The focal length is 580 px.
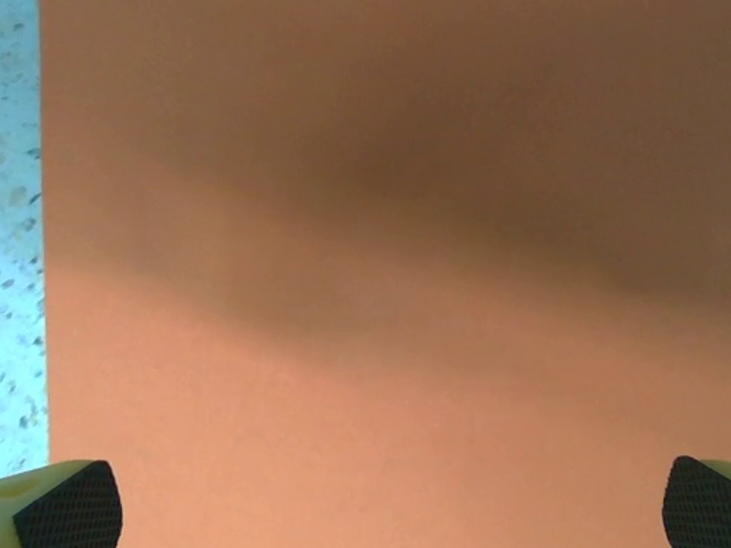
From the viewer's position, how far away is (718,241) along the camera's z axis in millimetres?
122

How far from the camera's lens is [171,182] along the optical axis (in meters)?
0.128

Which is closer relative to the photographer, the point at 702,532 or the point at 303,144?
the point at 702,532

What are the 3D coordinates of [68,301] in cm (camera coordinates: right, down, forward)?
(-7.0, 0.7, 13.7)

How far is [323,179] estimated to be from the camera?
12.5 cm

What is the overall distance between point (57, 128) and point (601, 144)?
0.384 feet

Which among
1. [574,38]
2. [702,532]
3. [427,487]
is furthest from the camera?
[427,487]

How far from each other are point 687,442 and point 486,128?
89mm

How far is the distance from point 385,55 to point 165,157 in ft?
0.172

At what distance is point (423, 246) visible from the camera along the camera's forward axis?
0.127 meters

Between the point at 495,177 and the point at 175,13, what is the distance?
0.244 ft

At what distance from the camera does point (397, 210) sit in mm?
126

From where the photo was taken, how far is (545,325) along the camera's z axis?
129mm

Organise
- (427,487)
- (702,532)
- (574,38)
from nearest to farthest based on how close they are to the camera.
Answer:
(702,532), (574,38), (427,487)

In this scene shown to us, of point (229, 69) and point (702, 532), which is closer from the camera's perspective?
point (702, 532)

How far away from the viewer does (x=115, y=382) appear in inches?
5.57

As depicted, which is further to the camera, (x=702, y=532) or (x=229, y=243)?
(x=229, y=243)

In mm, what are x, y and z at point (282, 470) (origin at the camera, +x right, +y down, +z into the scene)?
(-21, 49, 144)

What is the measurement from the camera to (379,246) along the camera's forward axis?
128 mm

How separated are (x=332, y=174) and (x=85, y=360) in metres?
0.076

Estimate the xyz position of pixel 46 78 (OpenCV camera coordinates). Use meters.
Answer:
(-0.068, -0.042, 0.124)

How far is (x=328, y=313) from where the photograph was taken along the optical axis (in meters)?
0.133

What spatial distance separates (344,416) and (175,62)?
88mm
